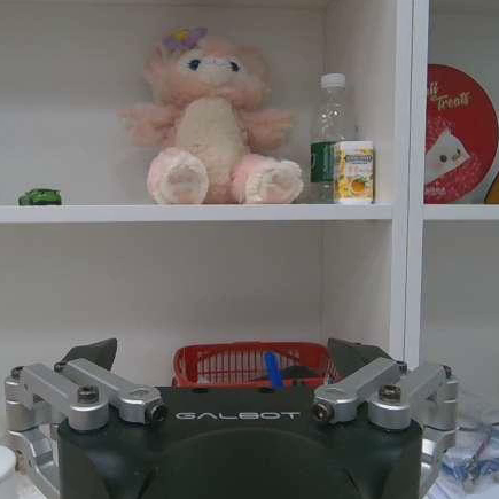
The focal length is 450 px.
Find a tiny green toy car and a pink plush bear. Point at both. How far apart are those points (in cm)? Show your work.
Tiny green toy car: pixel (41, 196), depth ≈ 58.4 cm
Pink plush bear: pixel (207, 123), depth ≈ 62.5 cm
Offset in the image plane ≈ 23.9 cm
Depth offset = 62.5 - 58.4 = 4.1 cm
Straight-line distance = √(offset in the image plane² + depth offset²) = √(23.9² + 4.1²) = 24.2 cm
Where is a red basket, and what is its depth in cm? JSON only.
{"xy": [233, 364], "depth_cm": 76.4}
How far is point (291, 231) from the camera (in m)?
0.770
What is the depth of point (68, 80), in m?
0.723
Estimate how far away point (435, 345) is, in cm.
80.8
